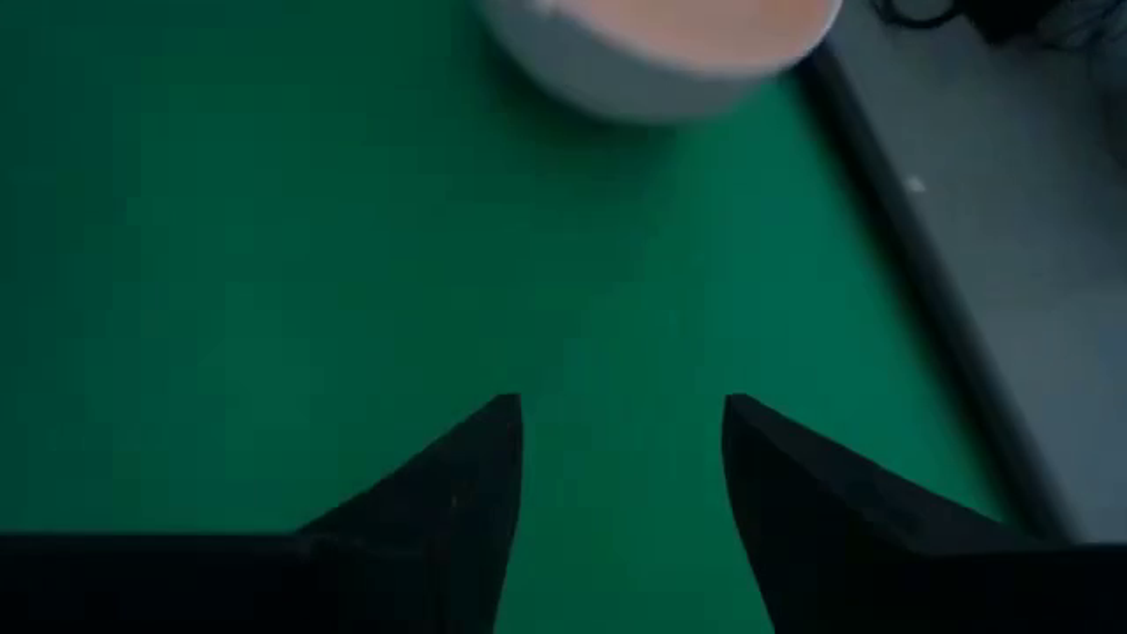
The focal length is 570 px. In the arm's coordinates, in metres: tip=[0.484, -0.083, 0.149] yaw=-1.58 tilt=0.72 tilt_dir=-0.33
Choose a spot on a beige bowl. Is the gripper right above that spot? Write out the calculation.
Beige bowl: at (661, 43)
Going straight down, the gripper lands at: (497, 465)
Gap right in the image ≈ 0.042 m
Gap up in the image ≈ 0.155 m
Image right, in the arm's axes = (cos(yaw), sin(yaw)) = (cos(-1.58), sin(-1.58)) = (-0.009, -1.000)
Image up, in the arm's axes = (-sin(yaw), cos(yaw)) = (1.000, -0.009)
Move = gap right × image right + gap up × image up = 0.042 × (-0.009, -1.000) + 0.155 × (1.000, -0.009) = (0.155, -0.043) m
Goal = tip + move = (0.484, -0.083) + (0.155, -0.043) = (0.639, -0.126) m
Distance to move = √(0.155² + (-0.043)²) = 0.161 m
Lined up (within 0.02 m)? 0.161 ≥ 0.02, so no
